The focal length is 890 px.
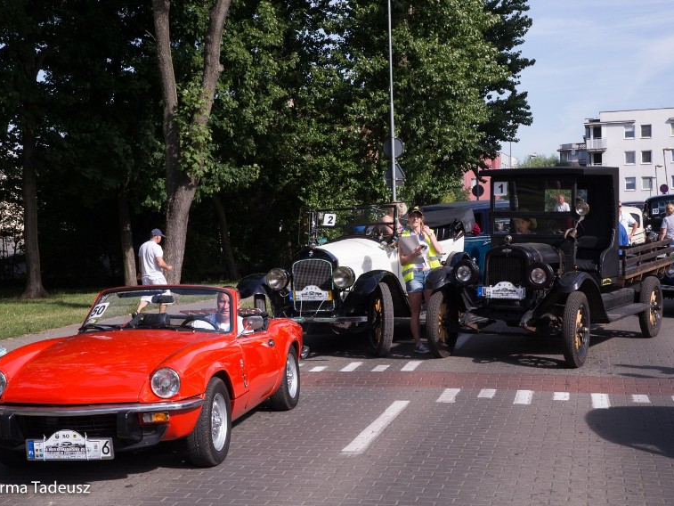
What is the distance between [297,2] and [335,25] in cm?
374

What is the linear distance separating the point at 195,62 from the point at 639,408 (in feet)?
64.8

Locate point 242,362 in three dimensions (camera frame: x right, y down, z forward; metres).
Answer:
(-0.77, 0.89, 7.19)

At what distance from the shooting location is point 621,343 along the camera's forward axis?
13443 millimetres

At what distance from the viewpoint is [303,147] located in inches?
1220

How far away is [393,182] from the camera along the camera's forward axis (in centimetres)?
2270

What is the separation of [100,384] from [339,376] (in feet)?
17.3

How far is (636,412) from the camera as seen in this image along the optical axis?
8.53m

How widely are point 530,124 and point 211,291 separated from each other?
3467 centimetres

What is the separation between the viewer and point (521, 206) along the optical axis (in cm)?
1271

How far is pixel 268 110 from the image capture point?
93.7ft

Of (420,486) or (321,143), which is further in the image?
(321,143)

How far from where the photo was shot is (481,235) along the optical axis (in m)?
17.1

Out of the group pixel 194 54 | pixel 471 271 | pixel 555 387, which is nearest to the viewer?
pixel 555 387

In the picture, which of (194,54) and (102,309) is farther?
(194,54)

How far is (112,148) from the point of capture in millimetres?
25177

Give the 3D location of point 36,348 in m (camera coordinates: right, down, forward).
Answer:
(-2.39, 0.76, 7.03)

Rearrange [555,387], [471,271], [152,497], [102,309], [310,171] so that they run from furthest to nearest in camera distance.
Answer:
[310,171] > [471,271] > [555,387] > [102,309] > [152,497]

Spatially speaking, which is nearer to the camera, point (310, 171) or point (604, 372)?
point (604, 372)

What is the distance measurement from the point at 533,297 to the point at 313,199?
58.1ft

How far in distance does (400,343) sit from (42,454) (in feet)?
27.9

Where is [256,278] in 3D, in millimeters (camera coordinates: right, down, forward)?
(-1233, 390, 13609)

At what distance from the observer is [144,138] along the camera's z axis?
25964 millimetres
